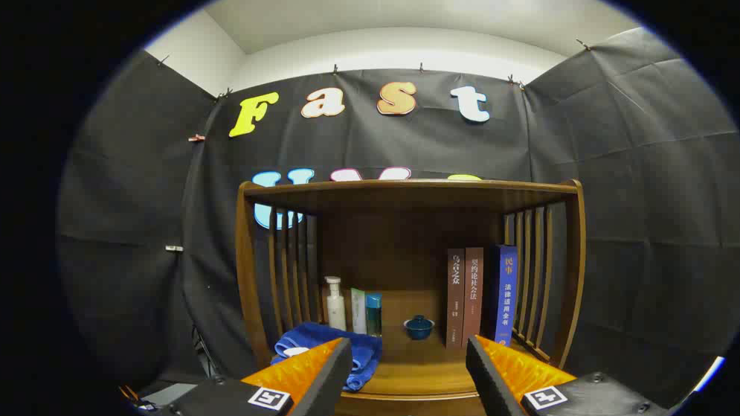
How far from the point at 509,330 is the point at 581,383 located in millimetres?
473

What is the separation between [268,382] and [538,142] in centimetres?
153.4

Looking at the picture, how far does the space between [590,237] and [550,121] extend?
0.821 meters

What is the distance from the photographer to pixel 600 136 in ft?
2.169

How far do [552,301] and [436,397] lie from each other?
2.640 feet

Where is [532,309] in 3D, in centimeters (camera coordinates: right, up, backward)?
(32.9, -23.1, -37.4)

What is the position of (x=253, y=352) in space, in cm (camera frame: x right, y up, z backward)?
(-21.9, -26.9, -31.6)

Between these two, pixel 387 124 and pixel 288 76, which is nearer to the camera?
pixel 387 124

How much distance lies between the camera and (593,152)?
0.704 metres

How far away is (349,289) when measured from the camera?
25.84 inches

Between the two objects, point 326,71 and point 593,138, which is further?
point 326,71

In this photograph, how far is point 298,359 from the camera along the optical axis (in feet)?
0.333

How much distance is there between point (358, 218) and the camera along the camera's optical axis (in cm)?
69.5

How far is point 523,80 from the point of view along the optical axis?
4.443 ft

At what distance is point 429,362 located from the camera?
377 millimetres

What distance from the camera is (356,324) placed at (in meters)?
0.537

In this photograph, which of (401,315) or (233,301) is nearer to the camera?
(401,315)

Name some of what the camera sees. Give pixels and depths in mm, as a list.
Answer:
- countertop (421,369): 355 mm
- wooden cabinet (410,297): 620 mm
